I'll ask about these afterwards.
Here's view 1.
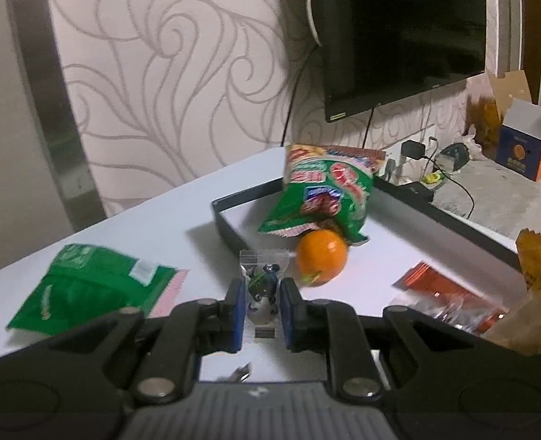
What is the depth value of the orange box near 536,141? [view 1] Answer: 99.8 cm
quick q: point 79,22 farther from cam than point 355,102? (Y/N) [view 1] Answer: N
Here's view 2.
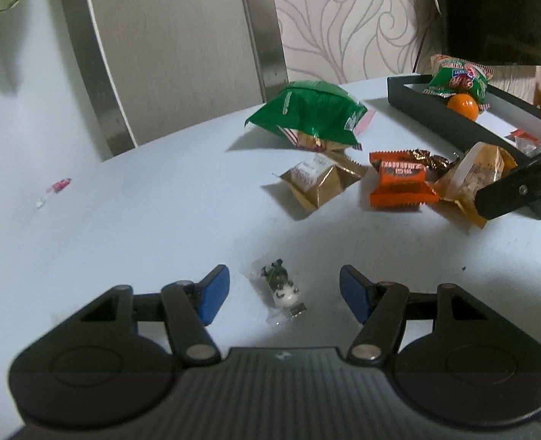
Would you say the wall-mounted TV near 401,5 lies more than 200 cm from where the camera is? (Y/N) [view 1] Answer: N
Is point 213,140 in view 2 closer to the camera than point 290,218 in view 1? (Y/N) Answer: N
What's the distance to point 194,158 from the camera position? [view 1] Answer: 61.6 cm
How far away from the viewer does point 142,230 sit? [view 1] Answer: 39.7 cm
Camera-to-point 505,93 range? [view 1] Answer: 113.1 cm
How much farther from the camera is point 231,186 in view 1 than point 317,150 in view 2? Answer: 16.5 cm
